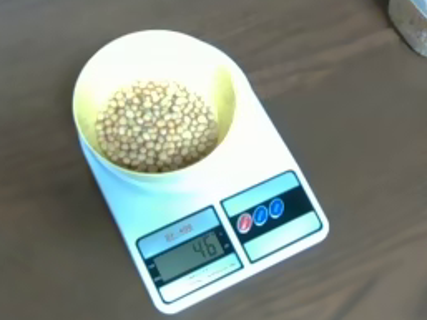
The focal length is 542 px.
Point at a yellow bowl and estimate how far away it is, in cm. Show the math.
Location: (108, 72)
Edge pixels: (79, 78), (227, 130)
Size in pixels = √((227 - 79)² + (130 - 78)²) = 157 px
Actual size ≈ 11.7 cm
Distance = focal length × actual size / size in pixels = 542 × 11.7 / 157 = 40.4 cm
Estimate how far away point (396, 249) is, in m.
0.443
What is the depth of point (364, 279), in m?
0.433
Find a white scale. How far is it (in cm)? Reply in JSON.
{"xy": [280, 213], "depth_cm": 43.0}
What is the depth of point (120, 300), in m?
0.417
